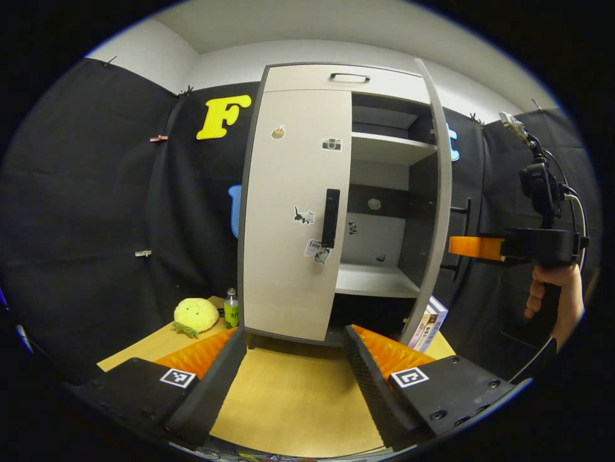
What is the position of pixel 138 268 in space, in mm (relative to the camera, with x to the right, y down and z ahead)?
(-879, 222, 788)

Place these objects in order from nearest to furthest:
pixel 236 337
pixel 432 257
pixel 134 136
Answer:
pixel 236 337, pixel 432 257, pixel 134 136

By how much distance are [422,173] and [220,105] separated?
106.5cm

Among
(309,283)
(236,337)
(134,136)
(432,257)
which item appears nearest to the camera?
(236,337)

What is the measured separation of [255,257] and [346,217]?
1.323 ft

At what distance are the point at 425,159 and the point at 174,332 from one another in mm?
1206

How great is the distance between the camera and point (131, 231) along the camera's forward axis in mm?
738

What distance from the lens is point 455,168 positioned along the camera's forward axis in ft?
2.07

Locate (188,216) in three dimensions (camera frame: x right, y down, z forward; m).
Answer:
(-0.602, -0.086, 0.915)

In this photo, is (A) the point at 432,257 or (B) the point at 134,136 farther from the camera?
(B) the point at 134,136

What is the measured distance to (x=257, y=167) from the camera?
0.50m

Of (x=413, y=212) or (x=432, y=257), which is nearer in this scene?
(x=432, y=257)

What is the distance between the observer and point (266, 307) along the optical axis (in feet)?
1.81

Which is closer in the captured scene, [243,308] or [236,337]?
[236,337]

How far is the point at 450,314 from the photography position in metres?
0.78

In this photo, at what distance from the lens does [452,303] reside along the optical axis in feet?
2.54

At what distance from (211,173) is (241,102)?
1.579 feet

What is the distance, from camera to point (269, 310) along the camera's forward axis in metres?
0.55

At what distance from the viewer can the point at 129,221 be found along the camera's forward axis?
0.72 meters

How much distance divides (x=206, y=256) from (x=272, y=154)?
2.422 feet

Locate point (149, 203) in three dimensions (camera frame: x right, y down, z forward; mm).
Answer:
(-830, -173, 841)

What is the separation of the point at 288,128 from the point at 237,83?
82.9 cm

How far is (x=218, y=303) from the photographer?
3.083 ft
